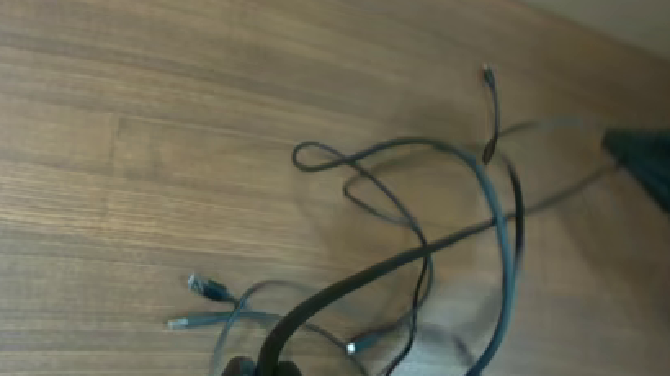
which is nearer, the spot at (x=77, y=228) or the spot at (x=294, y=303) the spot at (x=77, y=228)
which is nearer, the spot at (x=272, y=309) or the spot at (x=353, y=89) the spot at (x=272, y=309)
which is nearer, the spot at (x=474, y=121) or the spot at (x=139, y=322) the spot at (x=139, y=322)
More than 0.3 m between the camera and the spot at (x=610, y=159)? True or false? true
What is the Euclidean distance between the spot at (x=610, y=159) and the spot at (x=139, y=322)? 0.633 m
